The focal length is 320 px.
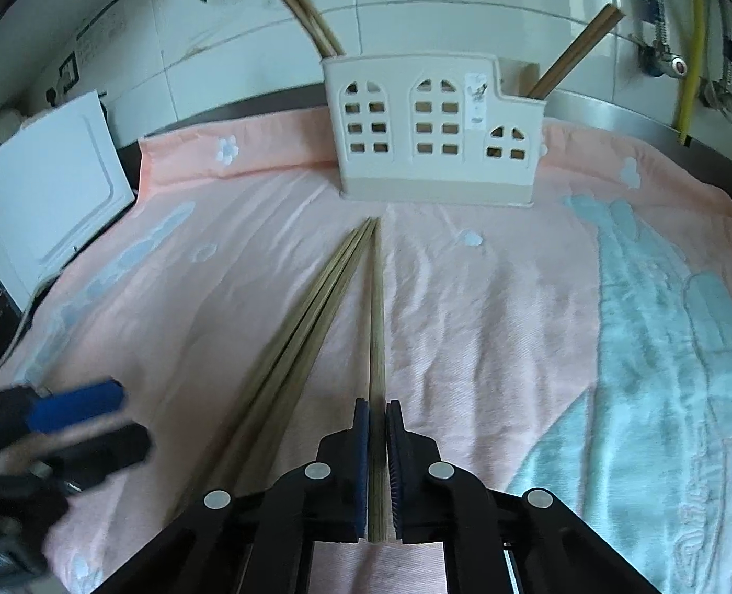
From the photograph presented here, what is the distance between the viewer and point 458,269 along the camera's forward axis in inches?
8.25

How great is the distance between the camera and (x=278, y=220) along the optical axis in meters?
0.292

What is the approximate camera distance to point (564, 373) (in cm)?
14.0

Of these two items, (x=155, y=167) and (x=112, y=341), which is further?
(x=155, y=167)

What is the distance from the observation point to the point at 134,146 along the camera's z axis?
44.5 centimetres

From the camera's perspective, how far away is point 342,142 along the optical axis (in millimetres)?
277

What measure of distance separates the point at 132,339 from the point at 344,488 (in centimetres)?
21.3

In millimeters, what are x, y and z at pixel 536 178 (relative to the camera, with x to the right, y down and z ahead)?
(200, -146, 328)

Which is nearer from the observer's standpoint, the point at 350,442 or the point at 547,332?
the point at 350,442

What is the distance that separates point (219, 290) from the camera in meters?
0.222

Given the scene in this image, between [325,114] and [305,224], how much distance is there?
0.598 feet

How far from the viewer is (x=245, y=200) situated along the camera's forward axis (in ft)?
1.138

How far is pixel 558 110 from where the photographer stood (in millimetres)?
291

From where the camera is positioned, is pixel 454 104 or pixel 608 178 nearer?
pixel 454 104

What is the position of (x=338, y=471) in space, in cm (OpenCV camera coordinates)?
(-0.8, 4.6, 7.6)

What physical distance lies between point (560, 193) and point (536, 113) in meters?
0.119

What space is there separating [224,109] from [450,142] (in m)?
0.356

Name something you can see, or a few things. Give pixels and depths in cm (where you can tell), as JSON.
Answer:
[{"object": "white appliance", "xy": [45, 193]}, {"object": "white holder", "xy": [434, 130], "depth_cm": 24.6}, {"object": "pink towel", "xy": [479, 339], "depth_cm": 16.3}, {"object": "yellow hose", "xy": [693, 52]}]
